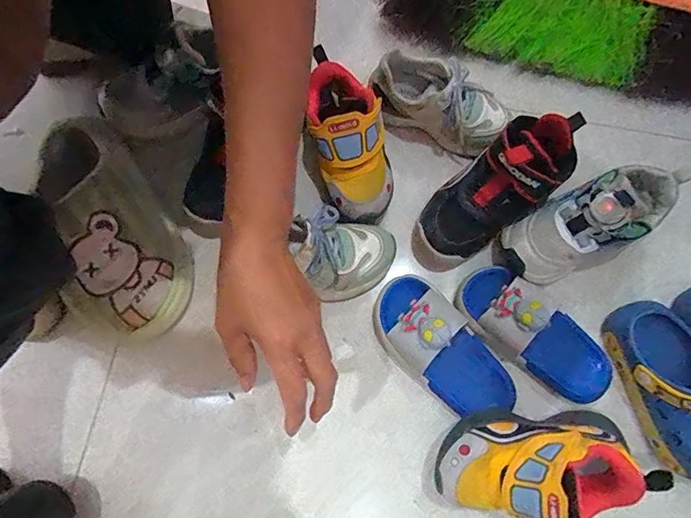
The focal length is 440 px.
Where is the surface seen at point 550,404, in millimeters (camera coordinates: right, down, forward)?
(214, 151, 459)

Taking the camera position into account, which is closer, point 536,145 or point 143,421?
point 536,145

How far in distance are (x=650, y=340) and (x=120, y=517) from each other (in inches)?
21.88

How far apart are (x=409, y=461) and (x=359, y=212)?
260 millimetres

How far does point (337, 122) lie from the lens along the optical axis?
441 mm

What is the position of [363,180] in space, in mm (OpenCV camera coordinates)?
(19, -82, 460)

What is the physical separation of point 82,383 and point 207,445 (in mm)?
146

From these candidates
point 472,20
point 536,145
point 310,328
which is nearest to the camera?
point 310,328

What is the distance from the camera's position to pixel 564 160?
0.42 metres

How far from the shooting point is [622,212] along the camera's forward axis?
1.382 ft

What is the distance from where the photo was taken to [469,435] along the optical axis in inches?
15.64

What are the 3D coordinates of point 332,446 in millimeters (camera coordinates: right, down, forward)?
(-12, 191, 449)

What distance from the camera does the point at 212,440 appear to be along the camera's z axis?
0.46 metres

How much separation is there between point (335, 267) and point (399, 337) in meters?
0.10

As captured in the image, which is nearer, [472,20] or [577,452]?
[577,452]

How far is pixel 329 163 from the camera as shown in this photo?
1.508 ft

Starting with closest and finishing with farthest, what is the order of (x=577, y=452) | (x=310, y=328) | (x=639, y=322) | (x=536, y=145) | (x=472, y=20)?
1. (x=310, y=328)
2. (x=577, y=452)
3. (x=536, y=145)
4. (x=639, y=322)
5. (x=472, y=20)

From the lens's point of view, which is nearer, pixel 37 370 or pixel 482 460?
pixel 482 460

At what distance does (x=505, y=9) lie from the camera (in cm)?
49.3

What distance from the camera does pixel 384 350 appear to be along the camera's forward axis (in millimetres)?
470

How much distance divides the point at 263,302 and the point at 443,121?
1.033 feet

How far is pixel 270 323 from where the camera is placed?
288 mm

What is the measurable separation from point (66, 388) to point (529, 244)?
50.1 centimetres
